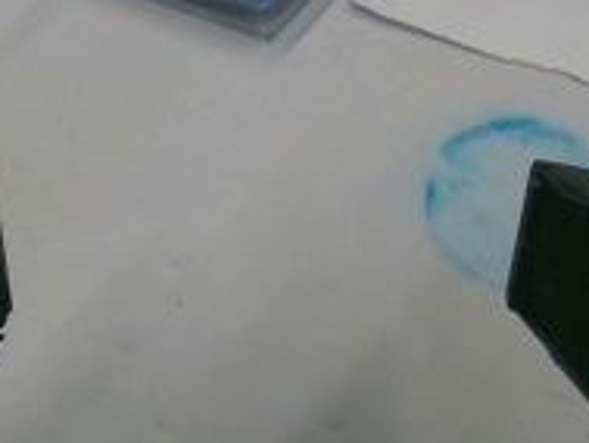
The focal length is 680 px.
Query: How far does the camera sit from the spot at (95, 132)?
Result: 192 mm.
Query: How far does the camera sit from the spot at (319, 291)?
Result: 154 mm.
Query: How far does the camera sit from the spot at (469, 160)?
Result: 169 mm.
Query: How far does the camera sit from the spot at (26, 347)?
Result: 154 mm.
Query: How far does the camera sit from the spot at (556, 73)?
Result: 181 mm.
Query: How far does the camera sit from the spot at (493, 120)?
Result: 175 mm.
